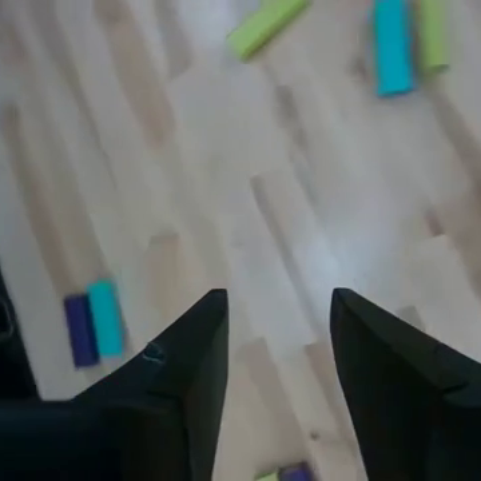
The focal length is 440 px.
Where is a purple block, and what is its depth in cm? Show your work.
Position in the image: (76, 302)
Edge pixels: (75, 296), (87, 366)
Size in pixels = √((87 − 75)² + (366 − 296)²) = 71 px
Physical size ≈ 7.2 cm
Depth = focal length × physical size ÷ size in pixels = 440 × 7.2 ÷ 71 = 44.6 cm
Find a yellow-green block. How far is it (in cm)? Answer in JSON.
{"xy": [432, 31], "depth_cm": 33.3}
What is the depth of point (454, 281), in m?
0.338
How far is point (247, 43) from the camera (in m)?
0.389
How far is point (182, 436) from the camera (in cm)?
5.6
